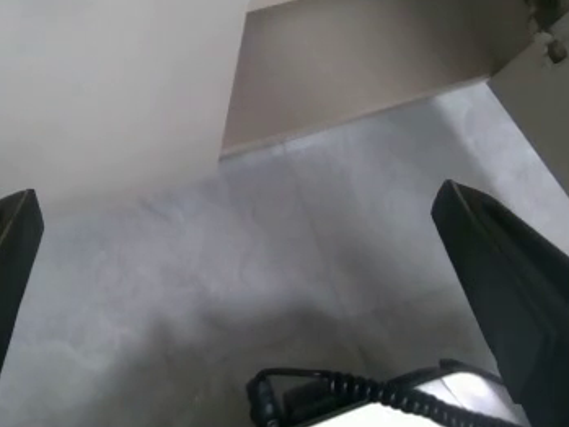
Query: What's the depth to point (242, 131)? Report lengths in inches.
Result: 25.2 in
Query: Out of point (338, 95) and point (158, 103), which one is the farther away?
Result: point (338, 95)
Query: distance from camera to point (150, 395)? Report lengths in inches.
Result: 26.3 in
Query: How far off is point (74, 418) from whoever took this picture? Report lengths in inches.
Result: 25.2 in
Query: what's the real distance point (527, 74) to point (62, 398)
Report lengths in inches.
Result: 27.4 in
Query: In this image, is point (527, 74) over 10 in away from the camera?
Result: yes
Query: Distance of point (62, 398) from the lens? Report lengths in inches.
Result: 25.3 in
